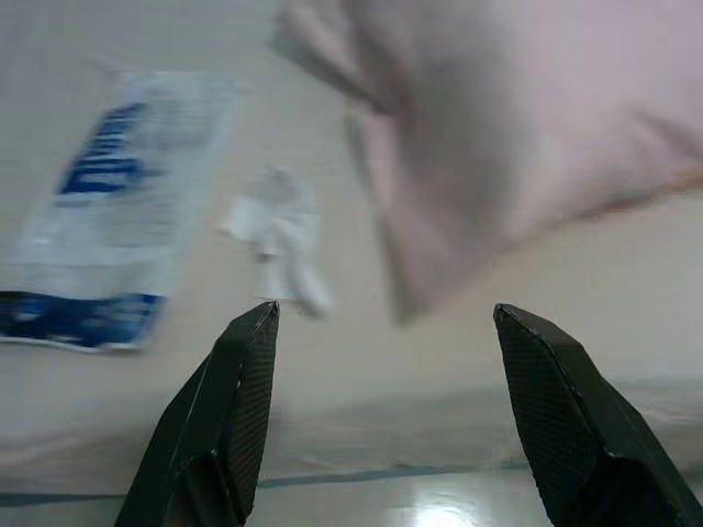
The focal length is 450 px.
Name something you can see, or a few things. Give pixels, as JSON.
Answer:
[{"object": "floor", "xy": [439, 512]}]

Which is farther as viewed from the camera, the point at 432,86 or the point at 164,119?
the point at 164,119

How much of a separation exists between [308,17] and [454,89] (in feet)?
0.76

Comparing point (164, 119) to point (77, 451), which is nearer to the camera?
point (77, 451)

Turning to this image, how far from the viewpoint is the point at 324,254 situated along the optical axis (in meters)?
0.38

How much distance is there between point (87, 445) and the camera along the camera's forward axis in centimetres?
34.8

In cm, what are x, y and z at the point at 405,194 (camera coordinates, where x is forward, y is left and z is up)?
(38.6, -4.5, 5.4)

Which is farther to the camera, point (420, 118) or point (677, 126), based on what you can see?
point (420, 118)

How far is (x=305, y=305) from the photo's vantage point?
1.195ft

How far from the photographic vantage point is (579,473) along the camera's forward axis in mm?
73

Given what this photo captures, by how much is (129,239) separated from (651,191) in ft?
1.41

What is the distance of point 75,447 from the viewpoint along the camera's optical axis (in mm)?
350

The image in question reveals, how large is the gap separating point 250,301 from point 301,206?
8.9 cm

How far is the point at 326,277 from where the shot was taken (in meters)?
0.37

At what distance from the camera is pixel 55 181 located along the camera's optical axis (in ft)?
1.48

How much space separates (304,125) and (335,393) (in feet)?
0.88

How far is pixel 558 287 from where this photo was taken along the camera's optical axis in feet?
1.19

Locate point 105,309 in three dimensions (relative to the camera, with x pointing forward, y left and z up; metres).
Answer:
(0.360, 0.199, -0.041)
